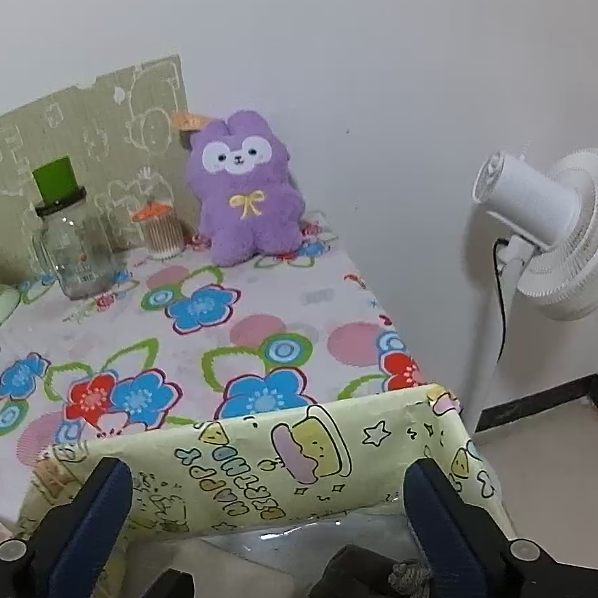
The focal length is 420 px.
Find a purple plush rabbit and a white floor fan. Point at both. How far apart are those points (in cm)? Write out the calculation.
Purple plush rabbit: at (237, 166), depth ~ 49.1 cm
White floor fan: at (576, 218), depth ~ 46.6 cm
Offset in the image plane ~ 48.5 cm
Depth offset = 49.1 - 46.6 = 2.5 cm
Straight-line distance = sqrt(offset in the image plane**2 + depth offset**2) = sqrt(48.5**2 + 2.5**2) = 48.6 cm
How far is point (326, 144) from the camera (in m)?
0.585
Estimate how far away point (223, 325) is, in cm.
41.9
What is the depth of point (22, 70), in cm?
44.0
